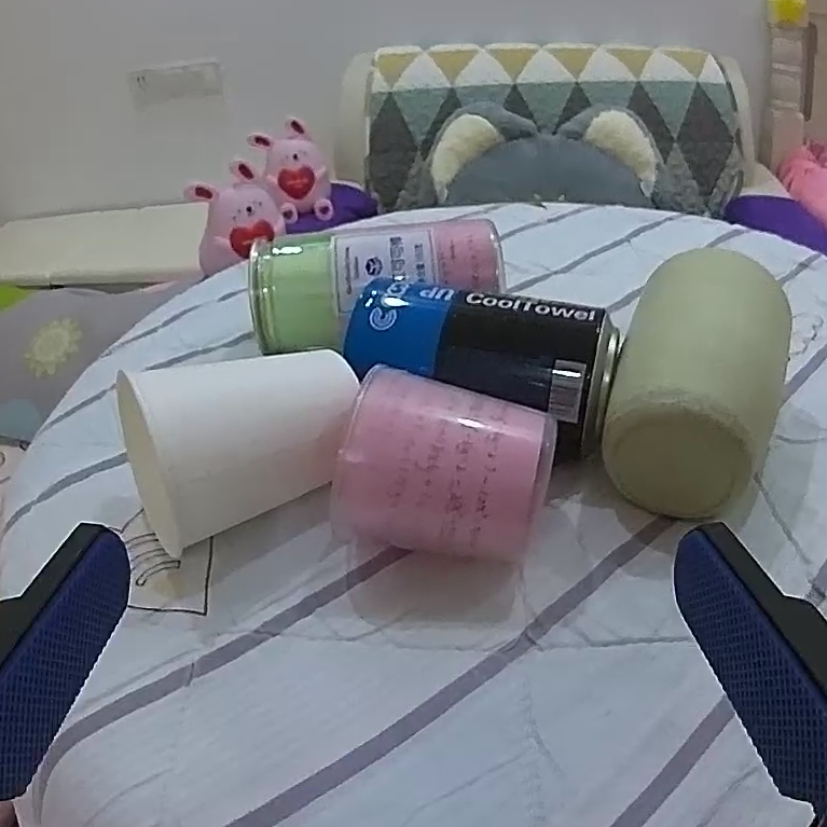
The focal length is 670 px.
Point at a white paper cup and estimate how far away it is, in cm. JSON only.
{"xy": [223, 443], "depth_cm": 21.9}
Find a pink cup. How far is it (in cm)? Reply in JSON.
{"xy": [444, 467], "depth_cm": 21.0}
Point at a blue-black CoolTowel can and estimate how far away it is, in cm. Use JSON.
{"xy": [547, 355], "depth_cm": 25.2}
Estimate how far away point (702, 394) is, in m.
0.21
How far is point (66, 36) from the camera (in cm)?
133.3
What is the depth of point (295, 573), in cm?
22.8
